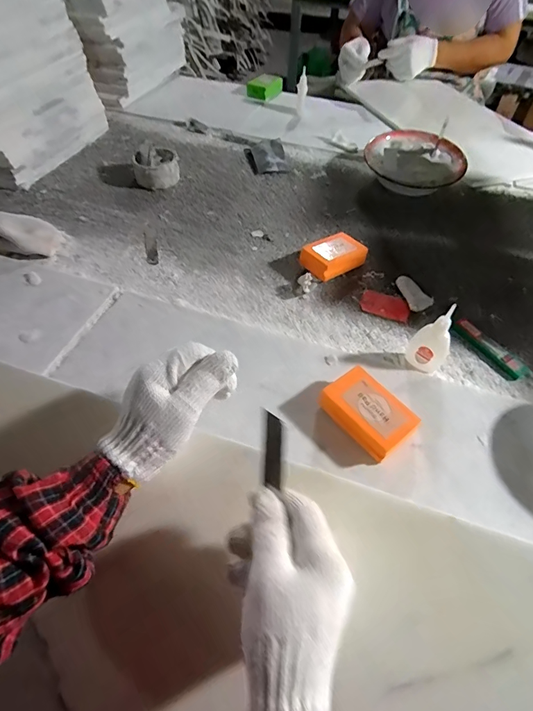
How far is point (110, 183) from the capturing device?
774 mm

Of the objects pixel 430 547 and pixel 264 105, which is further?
pixel 264 105

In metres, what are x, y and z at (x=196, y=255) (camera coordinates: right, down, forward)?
(-0.112, -0.161, 0.631)

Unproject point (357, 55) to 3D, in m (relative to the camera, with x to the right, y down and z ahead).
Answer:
(0.233, -0.763, 1.002)

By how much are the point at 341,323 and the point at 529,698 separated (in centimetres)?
40.2

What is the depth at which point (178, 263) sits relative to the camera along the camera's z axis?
24.37 inches

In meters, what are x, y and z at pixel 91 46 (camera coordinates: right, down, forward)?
(-0.366, -0.649, 0.825)

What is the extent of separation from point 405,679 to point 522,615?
10.2 cm

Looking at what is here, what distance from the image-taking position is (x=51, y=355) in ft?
1.615

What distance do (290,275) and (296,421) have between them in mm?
258

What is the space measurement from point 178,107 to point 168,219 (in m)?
0.474

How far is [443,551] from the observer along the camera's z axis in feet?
1.054

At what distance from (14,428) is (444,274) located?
1.992 feet

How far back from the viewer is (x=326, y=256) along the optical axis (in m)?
0.573

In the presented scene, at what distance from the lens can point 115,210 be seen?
706mm

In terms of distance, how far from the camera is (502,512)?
381mm

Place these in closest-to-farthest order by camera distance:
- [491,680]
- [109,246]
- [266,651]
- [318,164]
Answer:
[266,651] → [491,680] → [109,246] → [318,164]

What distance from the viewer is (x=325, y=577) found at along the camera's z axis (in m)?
0.248

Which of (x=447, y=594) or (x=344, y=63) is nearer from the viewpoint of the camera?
(x=447, y=594)

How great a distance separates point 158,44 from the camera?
3.137 ft

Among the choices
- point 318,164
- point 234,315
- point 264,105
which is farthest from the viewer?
point 264,105

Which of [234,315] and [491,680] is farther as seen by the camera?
[234,315]

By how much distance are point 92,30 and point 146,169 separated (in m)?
0.357
